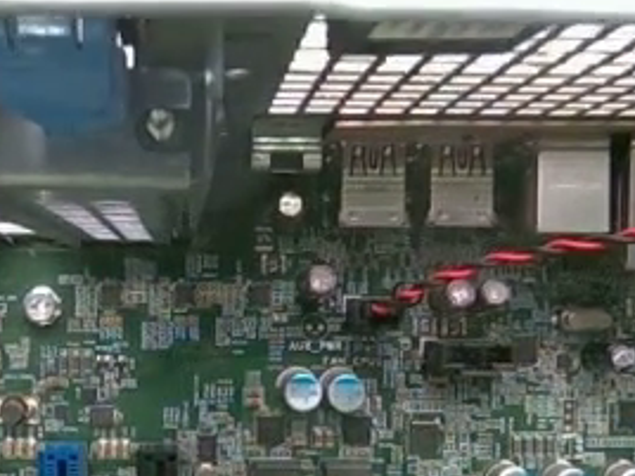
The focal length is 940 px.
1. I'd like the distance from the camera to the motherboard at (221, 425). I need it in meters.
0.200
2. In this picture, how far from the camera is the spot at (311, 455) (meters)?
0.202
3. Camera distance of the spot at (342, 278) (meters)?
0.205
